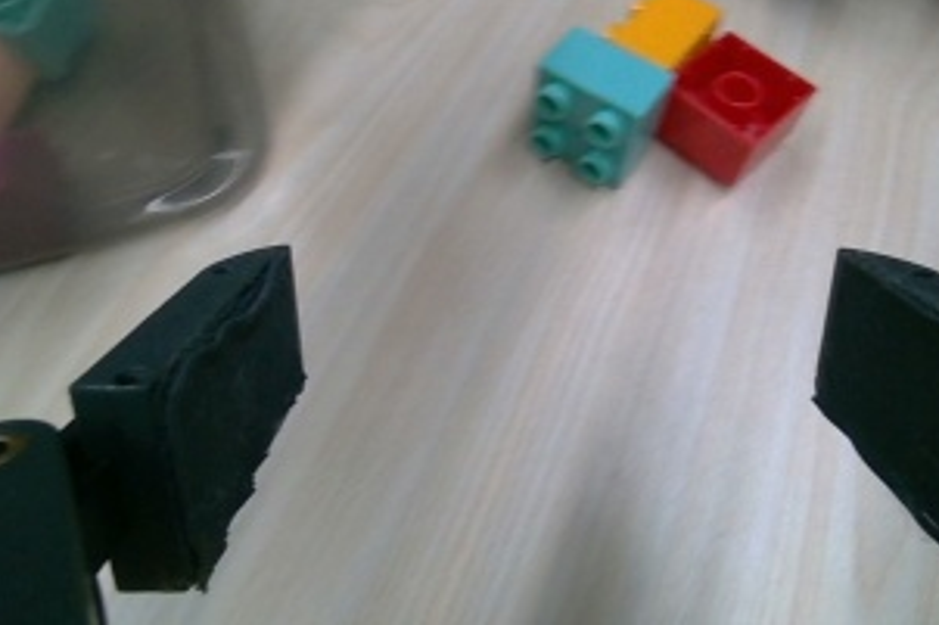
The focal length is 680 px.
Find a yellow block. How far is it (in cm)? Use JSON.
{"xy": [673, 23], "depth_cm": 18.9}
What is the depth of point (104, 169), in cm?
19.2
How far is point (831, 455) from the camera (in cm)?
15.9
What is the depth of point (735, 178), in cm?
19.4
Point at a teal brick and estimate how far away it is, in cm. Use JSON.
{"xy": [604, 88], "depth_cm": 17.5}
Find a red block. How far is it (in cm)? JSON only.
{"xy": [741, 97], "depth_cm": 19.7}
